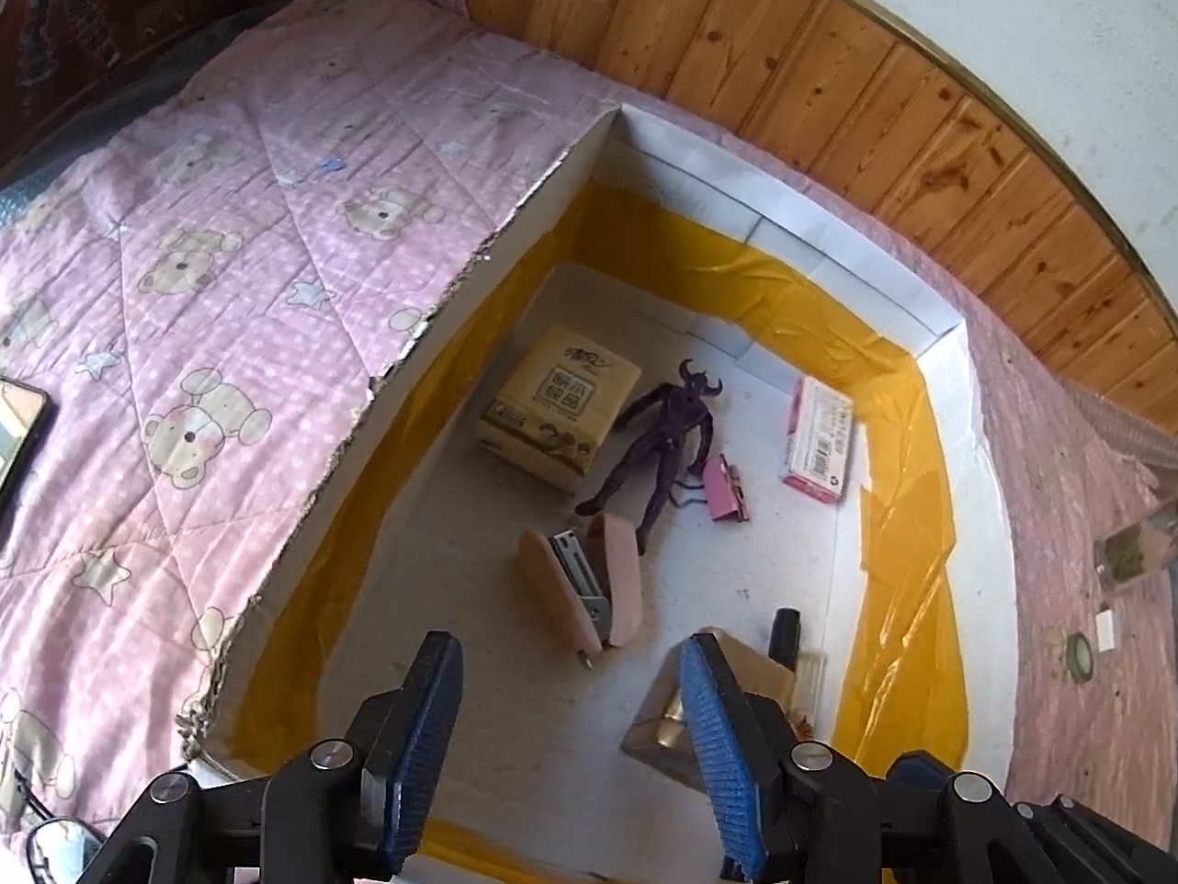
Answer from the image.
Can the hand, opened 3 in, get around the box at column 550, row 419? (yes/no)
yes
